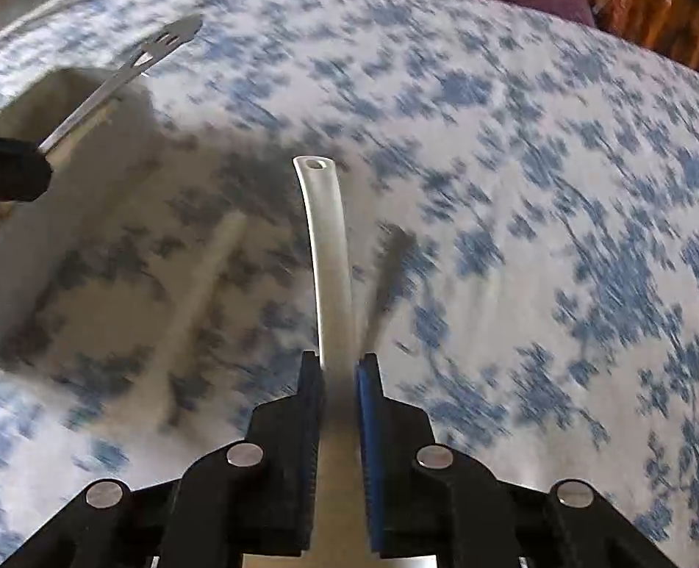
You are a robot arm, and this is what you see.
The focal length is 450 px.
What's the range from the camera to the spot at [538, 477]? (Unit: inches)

6.8 in

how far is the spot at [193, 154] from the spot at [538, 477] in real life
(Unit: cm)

28.0 cm

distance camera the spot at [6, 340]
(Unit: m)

0.196 m

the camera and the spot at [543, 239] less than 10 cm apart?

No

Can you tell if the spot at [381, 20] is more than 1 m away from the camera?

No

